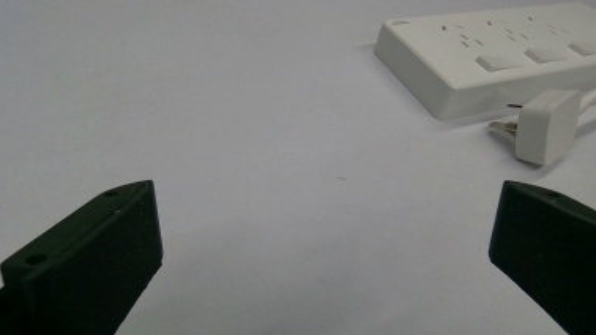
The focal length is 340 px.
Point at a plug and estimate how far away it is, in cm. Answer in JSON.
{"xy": [544, 128], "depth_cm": 18.1}
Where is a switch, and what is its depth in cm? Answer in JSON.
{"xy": [494, 63], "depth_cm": 21.8}
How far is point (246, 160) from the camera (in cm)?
17.6
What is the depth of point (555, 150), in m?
0.191
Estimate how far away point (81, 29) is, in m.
0.237
